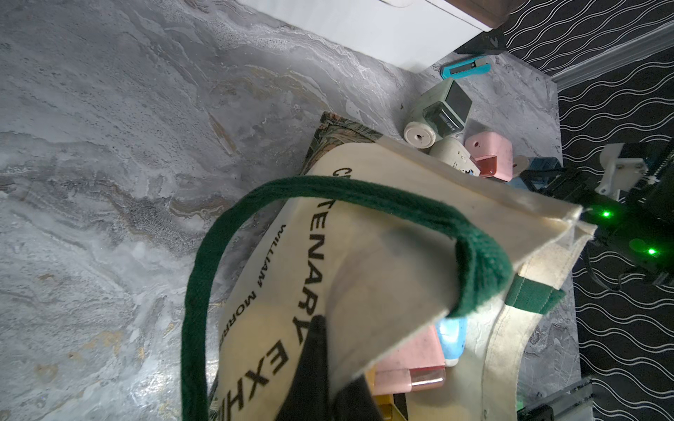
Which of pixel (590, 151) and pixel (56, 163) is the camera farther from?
Pixel (590, 151).
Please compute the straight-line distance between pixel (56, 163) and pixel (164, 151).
Approx. 8.1cm.
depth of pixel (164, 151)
Approx. 24.2cm.
